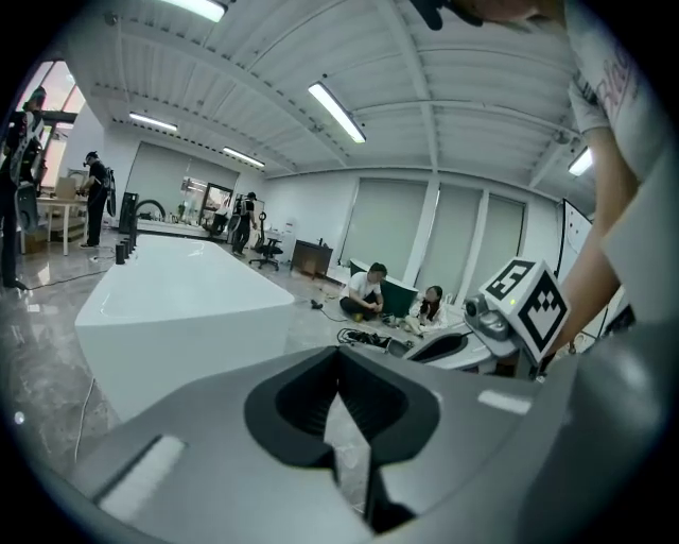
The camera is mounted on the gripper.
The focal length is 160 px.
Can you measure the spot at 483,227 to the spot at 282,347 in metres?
roughly 3.07 meters

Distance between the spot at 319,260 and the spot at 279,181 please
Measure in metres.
roughly 3.39 meters

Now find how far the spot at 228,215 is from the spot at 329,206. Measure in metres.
roughly 3.09 meters

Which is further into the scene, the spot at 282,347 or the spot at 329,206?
the spot at 329,206

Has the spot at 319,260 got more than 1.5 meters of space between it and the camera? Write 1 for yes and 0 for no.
1

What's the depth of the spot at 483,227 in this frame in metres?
roughly 1.96 meters

